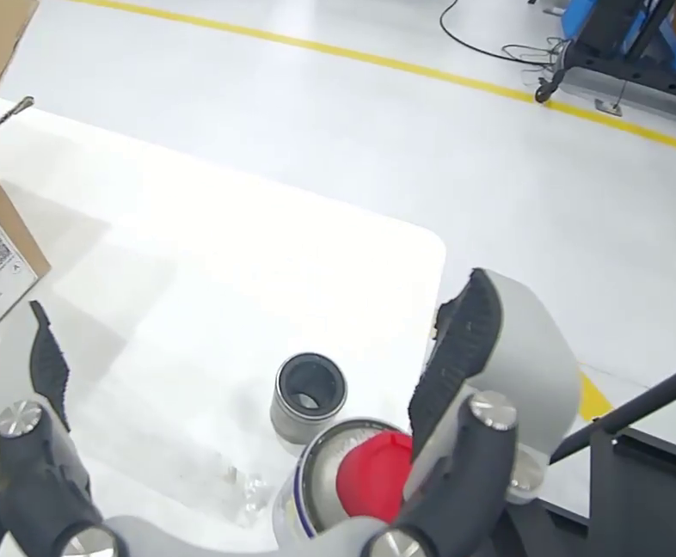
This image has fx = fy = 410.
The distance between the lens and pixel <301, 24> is 237.1 cm.
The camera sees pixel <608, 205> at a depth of 174.1 cm.
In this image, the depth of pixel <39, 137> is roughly 49.8 cm.
